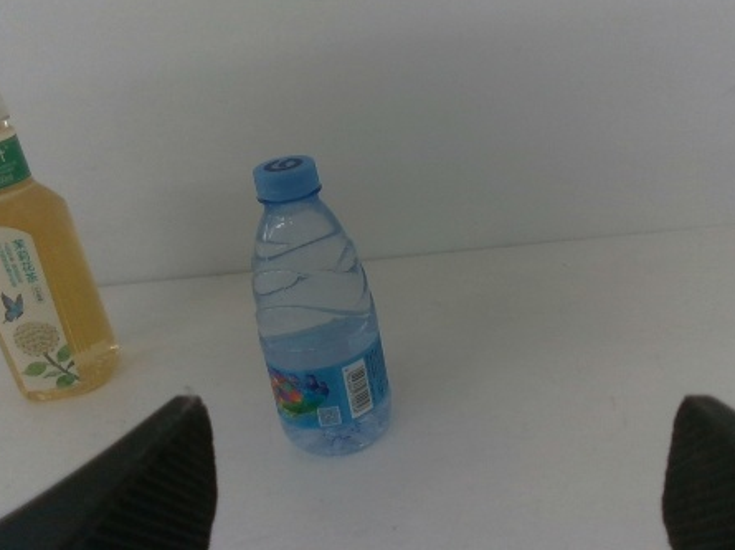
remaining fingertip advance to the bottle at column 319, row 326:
25 cm
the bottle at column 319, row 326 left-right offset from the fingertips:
left: 5 cm
